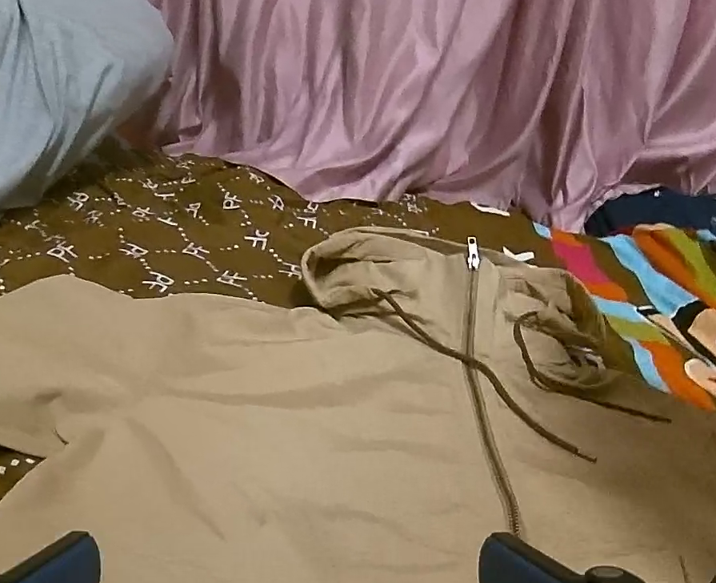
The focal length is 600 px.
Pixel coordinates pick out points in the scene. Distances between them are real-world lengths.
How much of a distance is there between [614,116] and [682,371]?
2.770ft

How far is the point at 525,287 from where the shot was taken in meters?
0.626

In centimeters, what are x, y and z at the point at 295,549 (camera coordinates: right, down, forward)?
(-2.9, 12.4, 26.5)

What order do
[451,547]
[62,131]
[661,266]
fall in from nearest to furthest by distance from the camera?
[451,547], [62,131], [661,266]

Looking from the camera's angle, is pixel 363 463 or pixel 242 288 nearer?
pixel 363 463

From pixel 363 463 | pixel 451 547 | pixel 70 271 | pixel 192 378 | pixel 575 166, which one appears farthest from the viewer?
pixel 575 166

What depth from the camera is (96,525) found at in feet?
0.776

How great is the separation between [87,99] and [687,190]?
137.5 centimetres

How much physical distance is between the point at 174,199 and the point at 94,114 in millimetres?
164

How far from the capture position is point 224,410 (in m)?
0.361

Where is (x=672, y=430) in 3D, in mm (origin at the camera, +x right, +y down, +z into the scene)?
(298, 116, 489)

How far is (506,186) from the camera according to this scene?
4.142ft

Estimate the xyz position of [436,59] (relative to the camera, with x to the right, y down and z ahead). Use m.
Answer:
(0.147, -0.421, 1.010)

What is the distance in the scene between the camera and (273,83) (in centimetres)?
110.2

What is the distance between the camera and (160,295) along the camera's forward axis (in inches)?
19.77

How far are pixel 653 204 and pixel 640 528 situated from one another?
1.106m

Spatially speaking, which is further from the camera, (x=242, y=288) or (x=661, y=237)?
(x=661, y=237)

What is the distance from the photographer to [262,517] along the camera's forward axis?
0.282 meters

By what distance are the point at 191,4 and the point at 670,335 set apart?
1049 mm

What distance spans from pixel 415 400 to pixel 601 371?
0.220 meters

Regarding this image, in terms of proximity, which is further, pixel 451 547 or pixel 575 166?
pixel 575 166

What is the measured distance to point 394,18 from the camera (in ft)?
3.198

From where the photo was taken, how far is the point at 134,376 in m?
0.365
